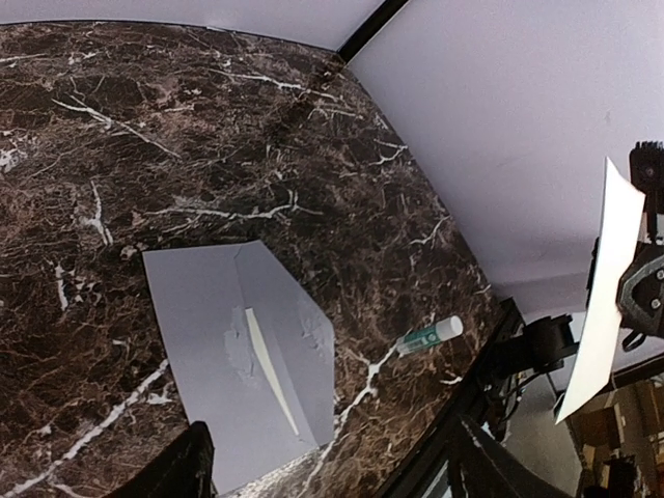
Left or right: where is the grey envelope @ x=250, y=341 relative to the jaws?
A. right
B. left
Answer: B. left
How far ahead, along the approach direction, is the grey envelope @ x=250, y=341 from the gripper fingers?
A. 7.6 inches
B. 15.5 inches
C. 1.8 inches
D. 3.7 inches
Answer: A. 7.6 inches
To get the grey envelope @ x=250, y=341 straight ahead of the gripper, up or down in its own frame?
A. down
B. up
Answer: A. down
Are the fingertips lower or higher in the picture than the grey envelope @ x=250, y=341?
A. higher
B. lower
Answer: B. lower
